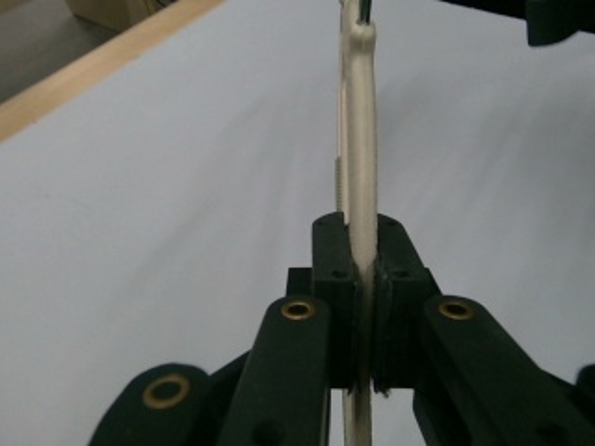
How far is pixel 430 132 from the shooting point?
1.110 ft

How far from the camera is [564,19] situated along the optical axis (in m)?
0.146

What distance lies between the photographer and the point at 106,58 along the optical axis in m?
0.490

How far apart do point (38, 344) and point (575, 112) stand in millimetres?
444

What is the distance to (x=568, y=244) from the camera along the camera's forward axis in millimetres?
263

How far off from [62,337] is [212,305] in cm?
9.5

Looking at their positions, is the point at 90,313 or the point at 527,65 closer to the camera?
the point at 90,313

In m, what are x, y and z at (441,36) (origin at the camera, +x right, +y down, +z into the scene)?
(0.154, -0.200, 0.425)

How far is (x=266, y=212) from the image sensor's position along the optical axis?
30.1 cm

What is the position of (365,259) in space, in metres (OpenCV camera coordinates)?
(0.015, 0.008, 0.090)

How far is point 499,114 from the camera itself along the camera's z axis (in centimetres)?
34.4

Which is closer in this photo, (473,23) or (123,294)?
(123,294)

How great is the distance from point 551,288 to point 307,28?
1.200 feet

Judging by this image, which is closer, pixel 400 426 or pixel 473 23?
pixel 400 426

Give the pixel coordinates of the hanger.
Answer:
(359, 140)

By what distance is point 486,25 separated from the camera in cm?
43.1

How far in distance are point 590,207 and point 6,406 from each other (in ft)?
1.292

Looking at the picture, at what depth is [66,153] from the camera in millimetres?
360
